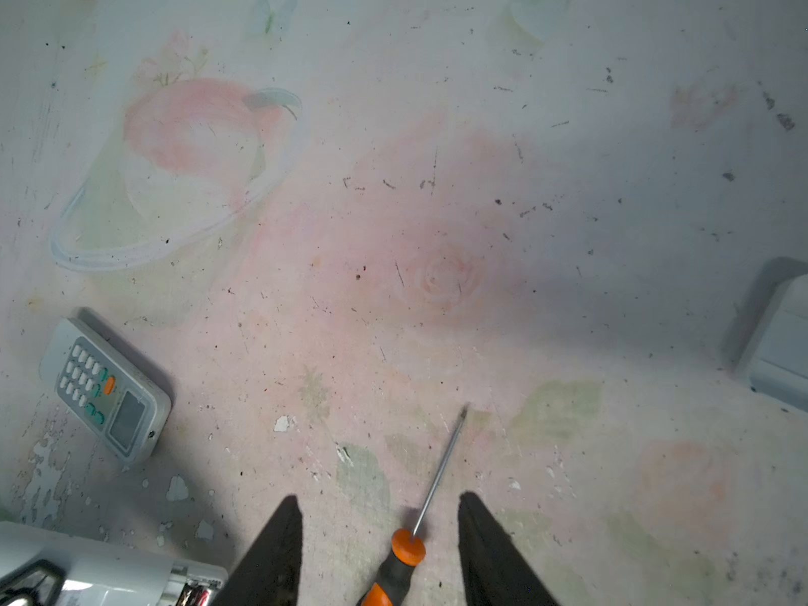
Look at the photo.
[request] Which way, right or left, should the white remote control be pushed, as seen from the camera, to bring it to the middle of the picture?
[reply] right
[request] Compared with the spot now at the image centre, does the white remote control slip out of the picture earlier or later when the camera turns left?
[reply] later
